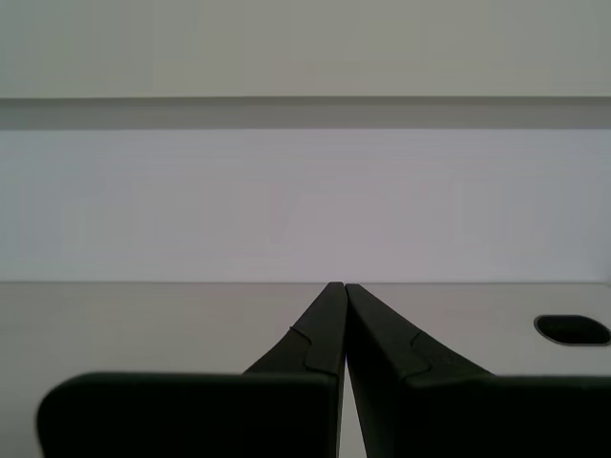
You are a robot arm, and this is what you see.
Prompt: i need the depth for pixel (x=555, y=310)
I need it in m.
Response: 0.53m.

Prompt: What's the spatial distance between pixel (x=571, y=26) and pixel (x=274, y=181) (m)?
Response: 0.41m.

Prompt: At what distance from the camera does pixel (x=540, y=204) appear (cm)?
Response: 55cm.

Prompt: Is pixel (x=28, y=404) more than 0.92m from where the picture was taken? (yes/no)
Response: No.

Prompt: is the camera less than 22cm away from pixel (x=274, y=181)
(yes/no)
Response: No.

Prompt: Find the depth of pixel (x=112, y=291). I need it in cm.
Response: 58cm.

